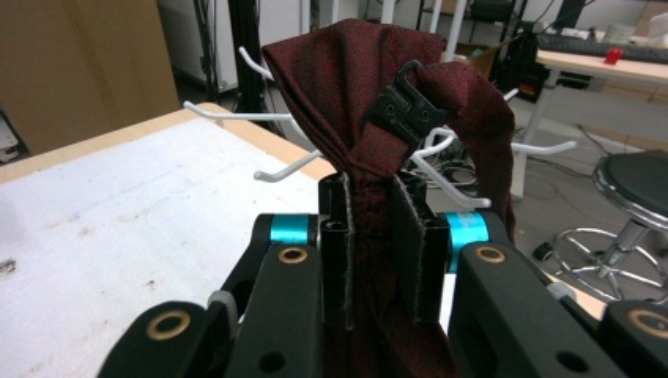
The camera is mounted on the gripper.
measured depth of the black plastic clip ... 0.111 metres
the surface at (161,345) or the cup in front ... not in frame
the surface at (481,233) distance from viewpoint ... 0.081 metres
